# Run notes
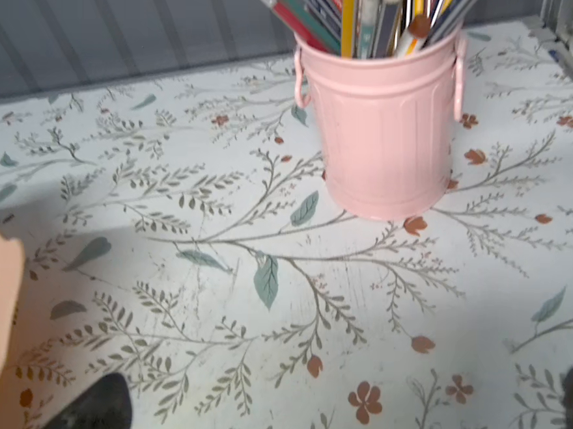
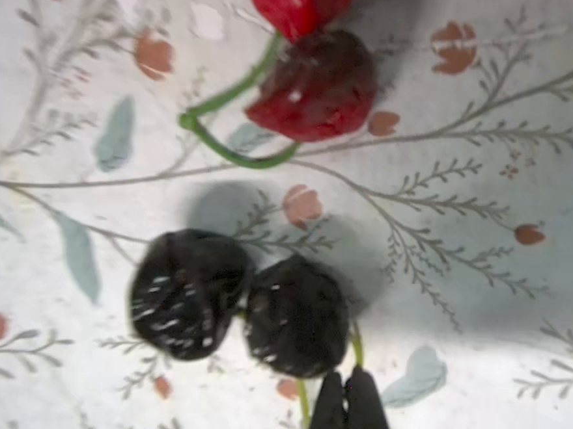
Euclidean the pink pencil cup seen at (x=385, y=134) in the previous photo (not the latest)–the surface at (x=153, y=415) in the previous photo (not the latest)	17.8 centimeters
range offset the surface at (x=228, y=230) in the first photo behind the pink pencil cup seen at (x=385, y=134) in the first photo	7.9 centimeters
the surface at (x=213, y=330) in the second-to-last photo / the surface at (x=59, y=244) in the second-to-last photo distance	14.3 centimeters
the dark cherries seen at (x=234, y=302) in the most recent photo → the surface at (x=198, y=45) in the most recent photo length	6.5 centimeters
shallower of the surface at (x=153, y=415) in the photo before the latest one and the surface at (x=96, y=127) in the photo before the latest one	the surface at (x=153, y=415) in the photo before the latest one
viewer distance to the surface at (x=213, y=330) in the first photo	26.7 centimeters
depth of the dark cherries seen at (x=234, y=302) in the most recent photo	12.1 centimeters
